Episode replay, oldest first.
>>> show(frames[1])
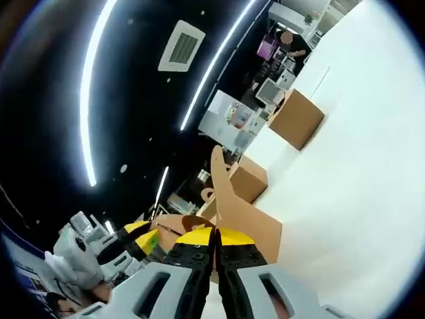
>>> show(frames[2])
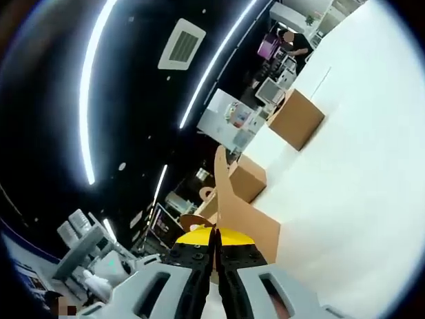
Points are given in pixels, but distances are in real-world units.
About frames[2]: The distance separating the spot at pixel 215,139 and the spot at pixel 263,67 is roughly 3.3 metres.
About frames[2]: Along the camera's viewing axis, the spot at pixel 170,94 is 2.9 metres out.
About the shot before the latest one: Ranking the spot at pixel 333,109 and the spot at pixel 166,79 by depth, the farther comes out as the spot at pixel 166,79.
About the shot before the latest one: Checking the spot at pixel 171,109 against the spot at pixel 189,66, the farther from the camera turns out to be the spot at pixel 171,109.
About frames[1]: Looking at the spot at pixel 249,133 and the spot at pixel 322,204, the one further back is the spot at pixel 249,133.
